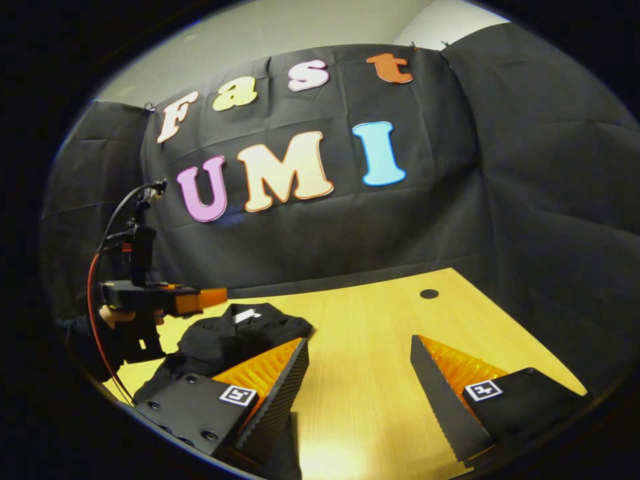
How far away does the point at (434, 296) sit from the point where this was shot?
512 millimeters
How far away does the point at (431, 163) sit from the point where this was shot?
732 millimeters
How far away does the point at (254, 231) sit from the point where this was shot?
894 millimeters
